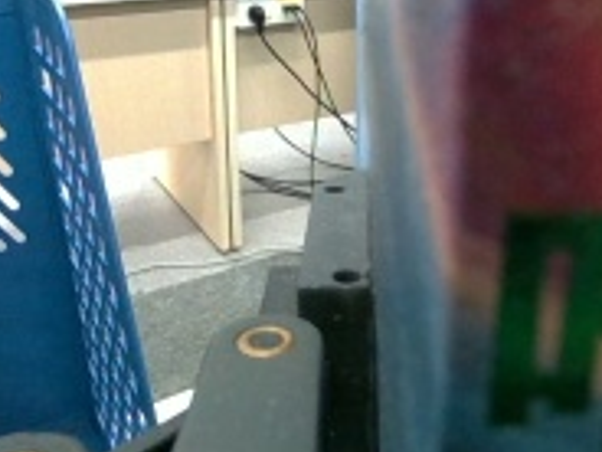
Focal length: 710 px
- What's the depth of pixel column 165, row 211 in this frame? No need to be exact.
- 212 cm
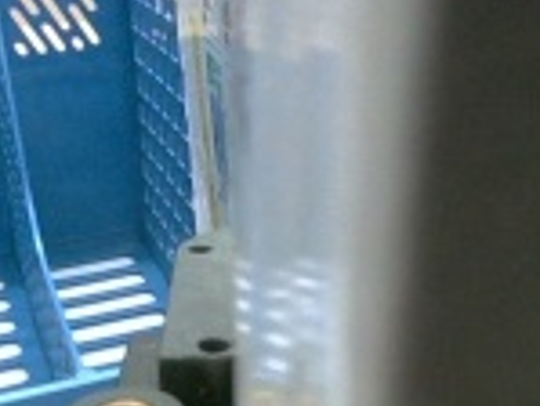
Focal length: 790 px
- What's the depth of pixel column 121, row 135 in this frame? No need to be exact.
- 49 cm
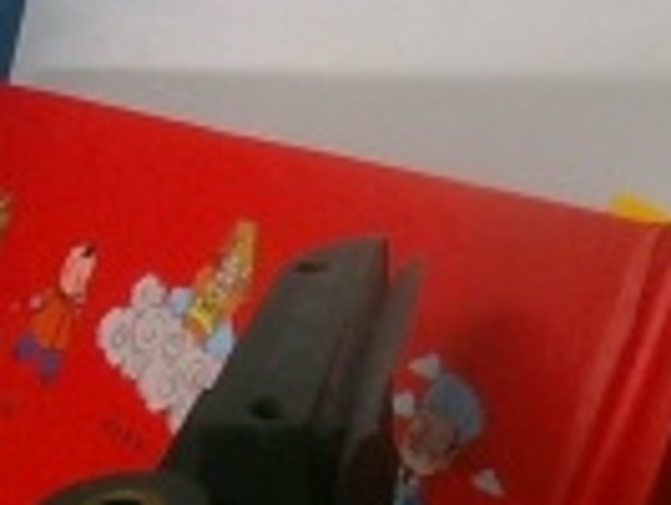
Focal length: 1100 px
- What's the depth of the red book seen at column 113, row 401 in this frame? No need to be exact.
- 15 cm
